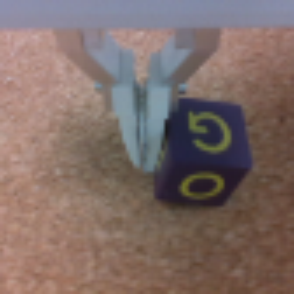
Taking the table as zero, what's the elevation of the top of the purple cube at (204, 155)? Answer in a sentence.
It reaches 1.9in.
